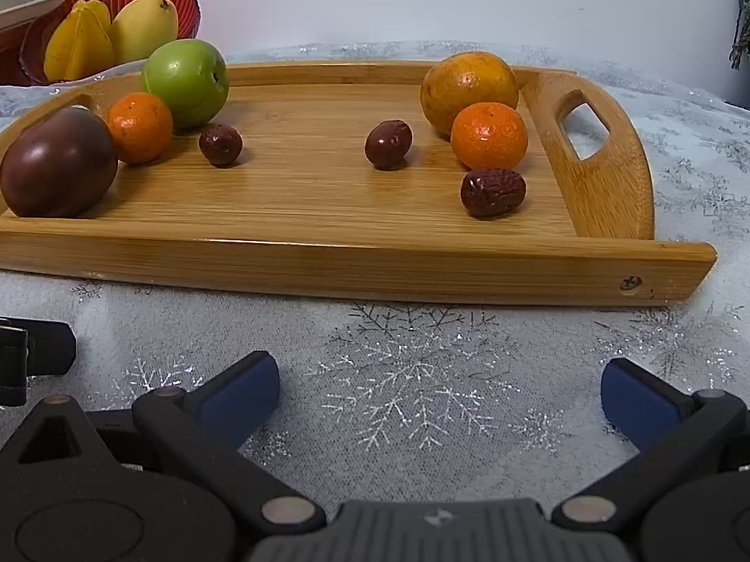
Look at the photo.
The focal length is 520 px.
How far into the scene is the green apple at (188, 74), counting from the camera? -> 26.5 centimetres
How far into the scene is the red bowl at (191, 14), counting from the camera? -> 48.1 centimetres
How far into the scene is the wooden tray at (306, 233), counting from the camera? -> 16.6 centimetres
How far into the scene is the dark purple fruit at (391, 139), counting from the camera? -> 24.2 centimetres
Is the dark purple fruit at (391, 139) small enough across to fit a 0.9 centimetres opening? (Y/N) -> N
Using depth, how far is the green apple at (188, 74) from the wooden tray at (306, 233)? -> 17.2 centimetres
